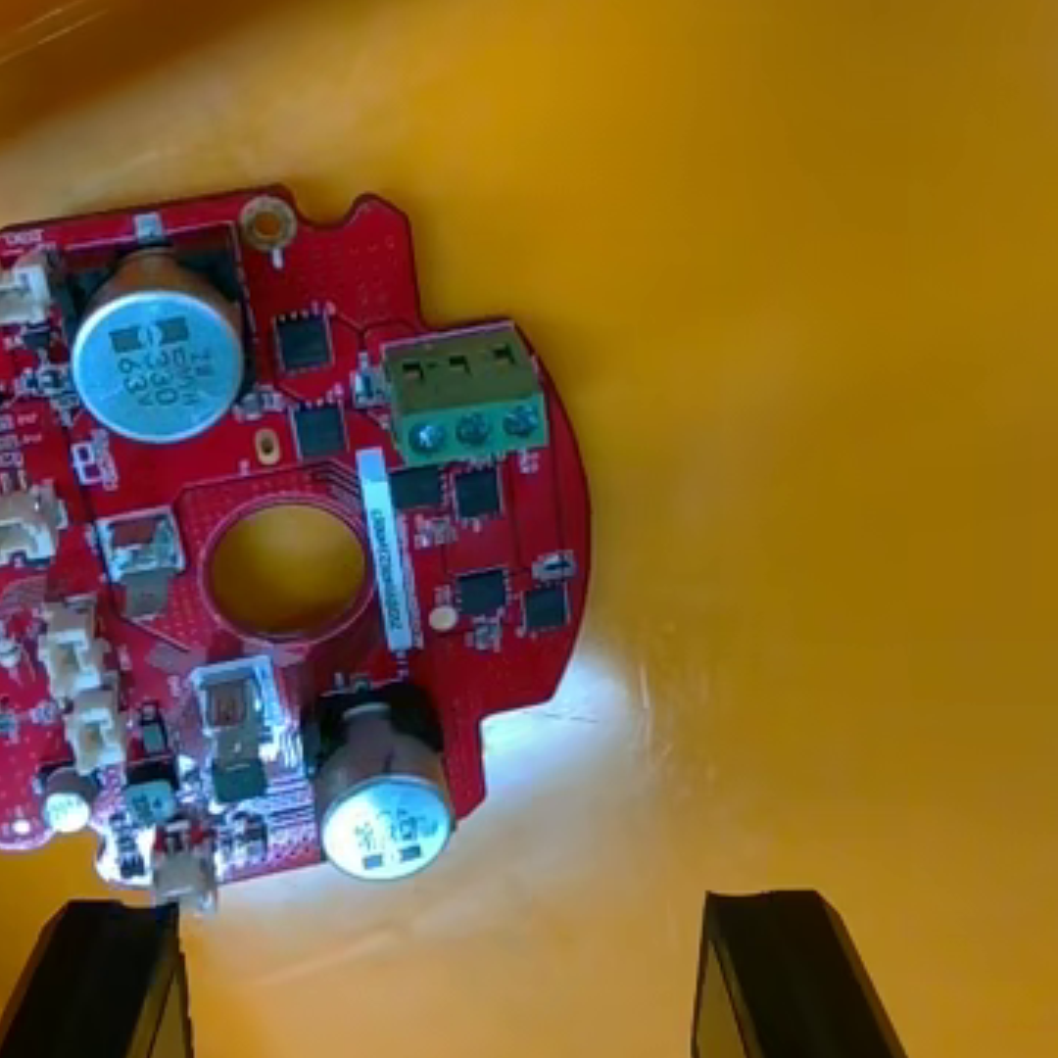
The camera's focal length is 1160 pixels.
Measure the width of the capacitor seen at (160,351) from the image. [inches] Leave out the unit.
0.6
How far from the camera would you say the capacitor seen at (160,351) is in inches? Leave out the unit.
4.3
